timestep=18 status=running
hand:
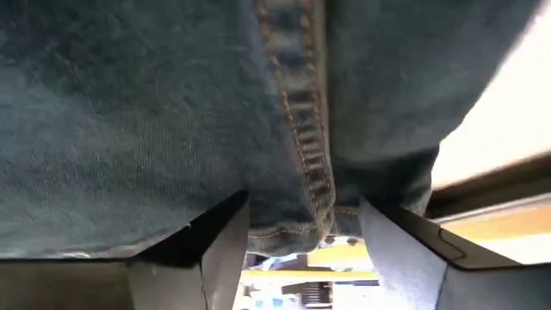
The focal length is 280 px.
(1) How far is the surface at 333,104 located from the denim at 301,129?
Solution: about 1.1 cm
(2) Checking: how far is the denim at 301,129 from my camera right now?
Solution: about 7.9 cm
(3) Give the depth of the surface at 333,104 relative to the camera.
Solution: about 7.7 cm
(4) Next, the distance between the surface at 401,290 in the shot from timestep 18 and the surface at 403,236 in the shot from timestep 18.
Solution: about 1.6 cm
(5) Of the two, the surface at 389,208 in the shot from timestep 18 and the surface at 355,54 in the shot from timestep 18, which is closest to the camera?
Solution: the surface at 355,54 in the shot from timestep 18
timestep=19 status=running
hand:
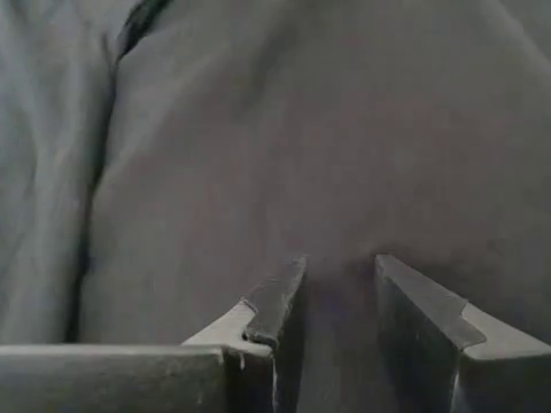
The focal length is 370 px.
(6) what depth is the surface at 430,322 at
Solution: about 6.6 cm
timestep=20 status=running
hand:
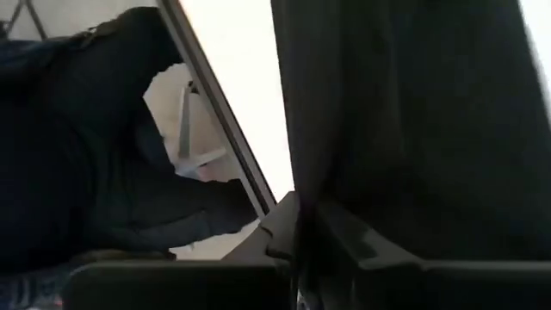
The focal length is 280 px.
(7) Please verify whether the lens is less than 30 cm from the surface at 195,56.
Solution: yes
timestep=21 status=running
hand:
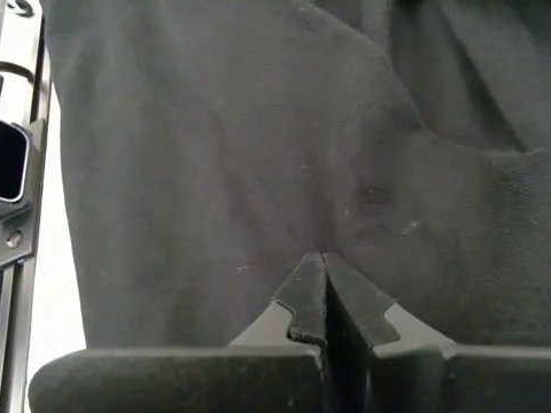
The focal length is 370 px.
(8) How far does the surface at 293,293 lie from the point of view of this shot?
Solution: about 7.8 cm
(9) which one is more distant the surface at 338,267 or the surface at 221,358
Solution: the surface at 338,267
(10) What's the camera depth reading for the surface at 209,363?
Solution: about 3.4 cm
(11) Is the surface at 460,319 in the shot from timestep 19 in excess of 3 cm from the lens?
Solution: yes
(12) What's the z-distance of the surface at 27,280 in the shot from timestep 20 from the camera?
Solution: about 48.9 cm
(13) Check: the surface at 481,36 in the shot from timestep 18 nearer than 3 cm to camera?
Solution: no
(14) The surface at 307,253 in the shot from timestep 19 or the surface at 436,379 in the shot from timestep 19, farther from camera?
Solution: the surface at 307,253 in the shot from timestep 19
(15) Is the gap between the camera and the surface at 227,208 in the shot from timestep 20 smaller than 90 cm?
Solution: yes
